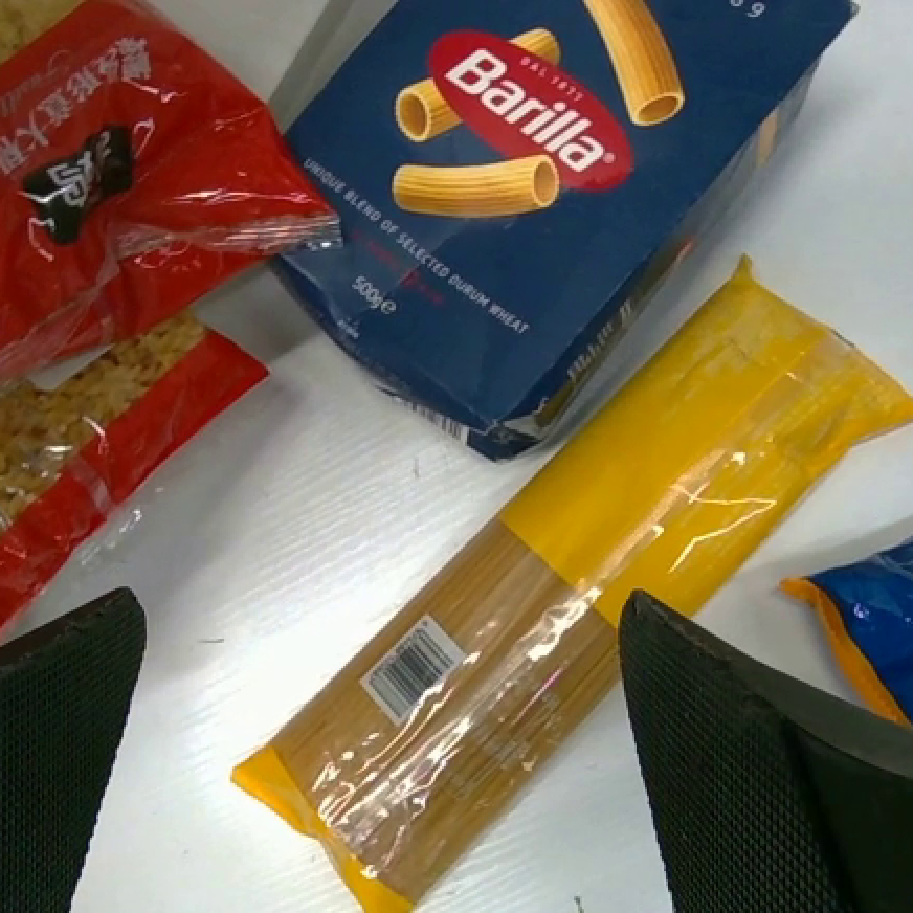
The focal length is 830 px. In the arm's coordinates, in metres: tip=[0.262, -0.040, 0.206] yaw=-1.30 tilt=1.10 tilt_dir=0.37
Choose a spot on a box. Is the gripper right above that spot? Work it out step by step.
Box: pixel (522, 158)
Spot straight below the gripper: (473, 646)
Gap right in the image ≈ 0.025 m
Gap up in the image ≈ 0.172 m
Image right, in the arm's axes = (cos(yaw), sin(yaw)) = (cos(-1.30), sin(-1.30)) = (0.267, -0.964)
Image up, in the arm's axes = (-sin(yaw), cos(yaw)) = (0.964, 0.267)
Move = gap right × image right + gap up × image up = 0.025 × (0.267, -0.964) + 0.172 × (0.964, 0.267) = (0.172, 0.022) m
New position = tip + move = (0.262, -0.040) + (0.172, 0.022) = (0.434, -0.018) m
Distance to move = √(0.172² + 0.022²) = 0.173 m
Lined up (within 0.02 m)? 0.173 ≥ 0.02, so no
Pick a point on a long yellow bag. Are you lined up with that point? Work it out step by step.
Long yellow bag: pixel (430, 731)
Spot straight below the gripper: (473, 646)
Gap right in the image ≈ -0.016 m
Gap up in the image ≈ -0.032 m
Image right, in the arm's axes = (cos(yaw), sin(yaw)) = (cos(-1.30), sin(-1.30)) = (0.267, -0.964)
Image up, in the arm's axes = (-sin(yaw), cos(yaw)) = (0.964, 0.267)
Move = gap right × image right + gap up × image up = -0.016 × (0.267, -0.964) + (-0.032) × (0.964, 0.267) = (-0.035, 0.007) m
New position = tip + move = (0.262, -0.040) + (-0.035, 0.007) = (0.227, -0.033) m
Distance to move = √((-0.035)² + 0.007²) = 0.036 m
Lined up (within 0.02 m)? 0.036 ≥ 0.02, so no
